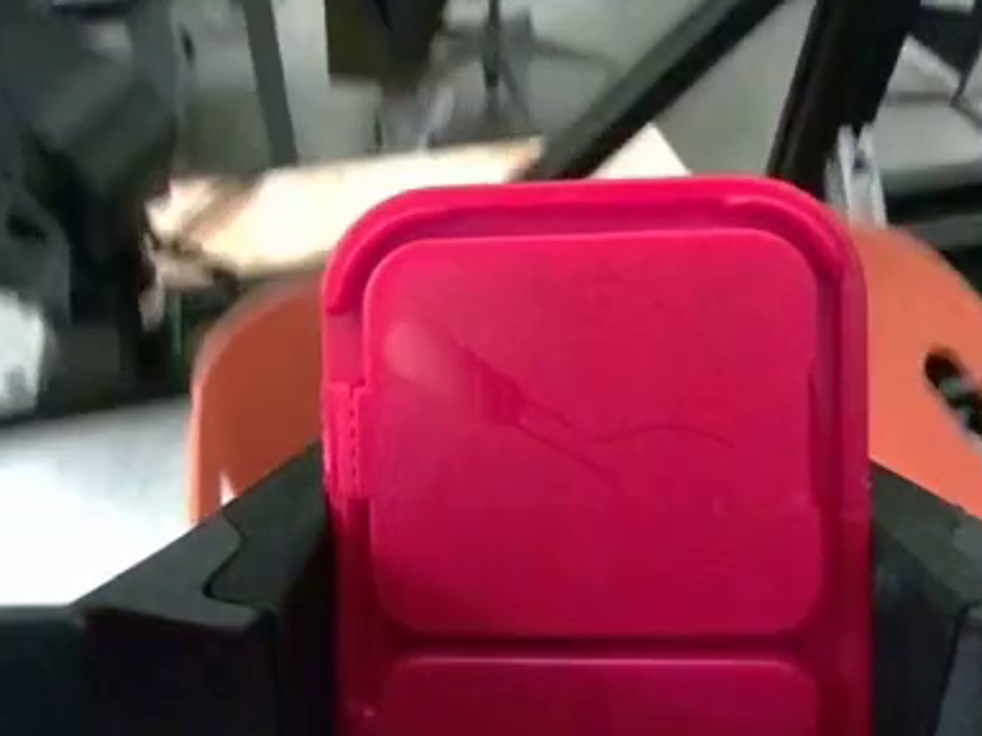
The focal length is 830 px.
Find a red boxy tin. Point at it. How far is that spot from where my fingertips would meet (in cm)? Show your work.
Where the fingertips would meet: at (570, 454), depth: about 11.0 cm
Red boxy tin: at (604, 456), depth: about 7.1 cm
Ahead = object depth - fingertip depth = 7.1 - 11.0 = -3.9 cm
Right of the fingertips: about -0.1 cm
Down from the fingertips: about -0.6 cm
Total distance = sqrt(ahead^2 + right^2 + down^2) = sqrt((-3.9)^2 + (-0.1)^2 + (-0.6)^2) = 3.9 cm
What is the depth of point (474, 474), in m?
0.07
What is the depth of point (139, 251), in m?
0.38
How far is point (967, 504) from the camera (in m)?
0.28
